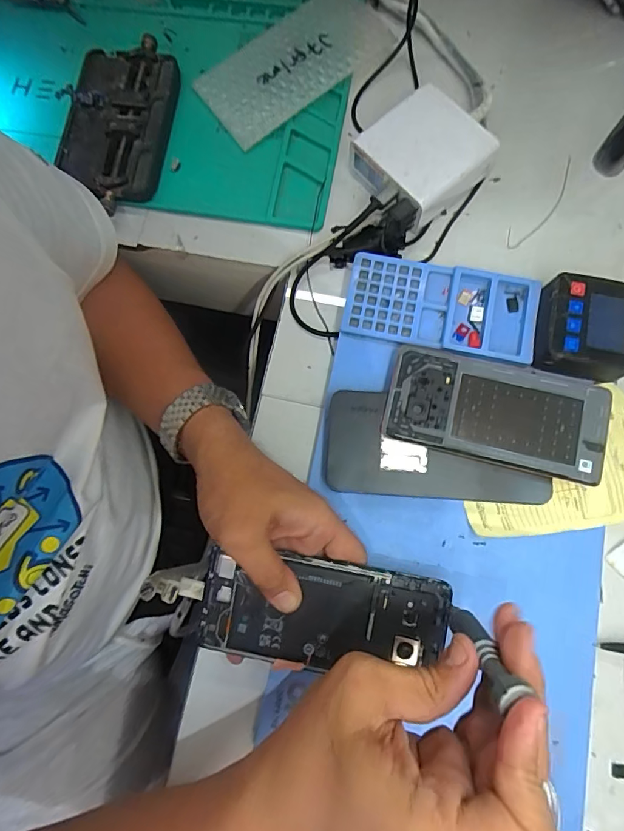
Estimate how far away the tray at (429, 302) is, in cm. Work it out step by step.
Opposite edges: (347, 290), (536, 322)
Actual size ~ 15.5 cm
Size in pixels = sqrt((536 - 347)**2 + (322 - 290)**2) = 192 px
Focal length ~ 450 px
Depth = focal length * actual size / size in pixels = 450 * 15.5 / 192 = 36.3 cm
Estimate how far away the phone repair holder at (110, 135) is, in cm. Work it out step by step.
Opposite edges: (150, 34), (107, 213)
Actual size ~ 16.7 cm
Size in pixels = sqrt((150 - 107)**2 + (213 - 34)**2) = 184 px
Depth = focal length * actual size / size in pixels = 450 * 16.7 / 184 = 40.8 cm
